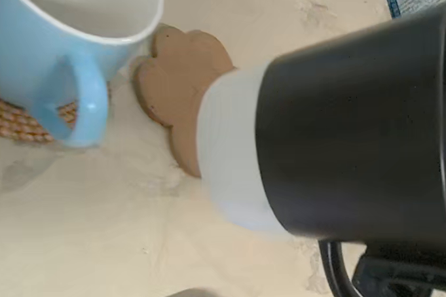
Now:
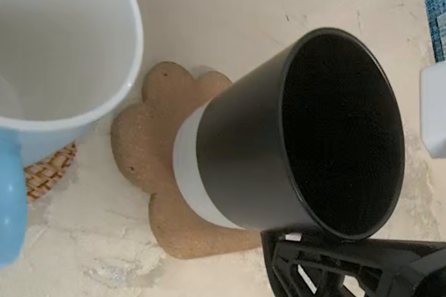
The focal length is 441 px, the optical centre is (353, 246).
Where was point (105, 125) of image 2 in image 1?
[129, 74]
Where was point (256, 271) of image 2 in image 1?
[256, 189]
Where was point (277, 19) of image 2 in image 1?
out of view
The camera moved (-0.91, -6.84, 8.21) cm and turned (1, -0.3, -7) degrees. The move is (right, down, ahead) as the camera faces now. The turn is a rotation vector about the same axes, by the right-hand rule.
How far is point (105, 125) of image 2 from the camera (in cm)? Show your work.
Match in image 1: (129, 74)
Lens distortion: small, but non-square pixels can throw off triangulation
Depth by eye ~ 25.5 cm
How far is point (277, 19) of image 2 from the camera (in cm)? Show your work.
Match in image 1: out of view, so can't triangulate
Depth by eye ~ 37.6 cm
